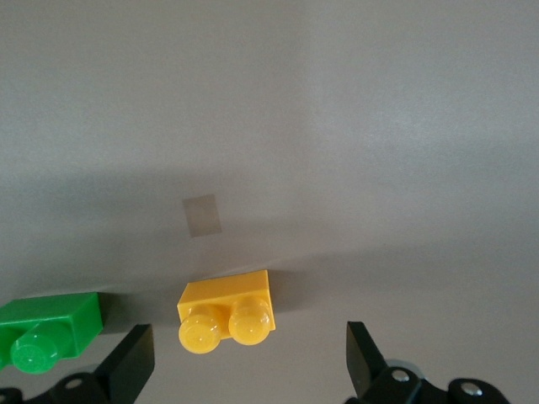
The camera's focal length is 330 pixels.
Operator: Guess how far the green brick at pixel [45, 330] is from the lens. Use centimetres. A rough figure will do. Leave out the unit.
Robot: 21
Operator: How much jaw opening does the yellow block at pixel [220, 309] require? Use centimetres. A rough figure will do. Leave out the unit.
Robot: 6
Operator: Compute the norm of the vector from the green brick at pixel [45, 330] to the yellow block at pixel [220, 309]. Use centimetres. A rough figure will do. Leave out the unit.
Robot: 11
